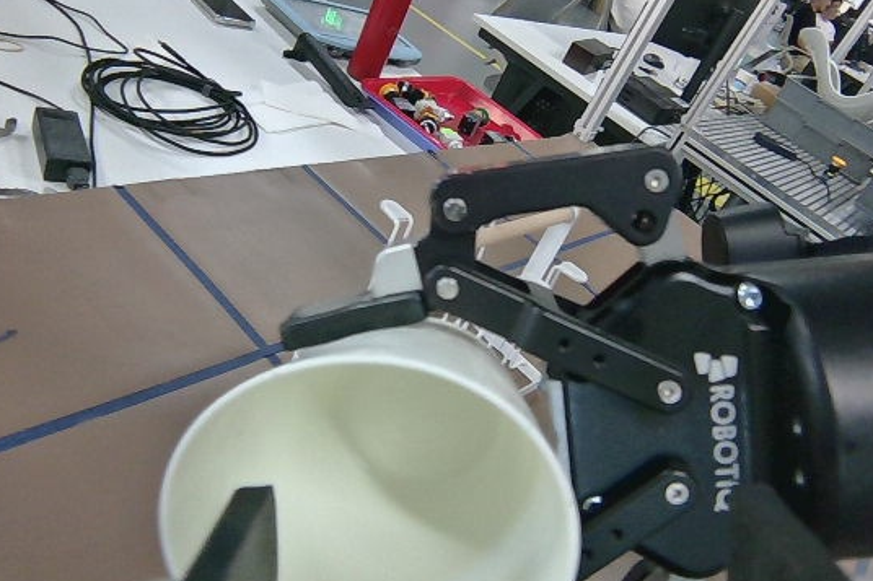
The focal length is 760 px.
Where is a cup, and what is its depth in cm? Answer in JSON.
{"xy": [424, 495], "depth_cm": 20.8}
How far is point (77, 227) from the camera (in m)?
0.652
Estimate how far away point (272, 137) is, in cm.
108.8
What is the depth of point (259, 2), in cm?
149.7
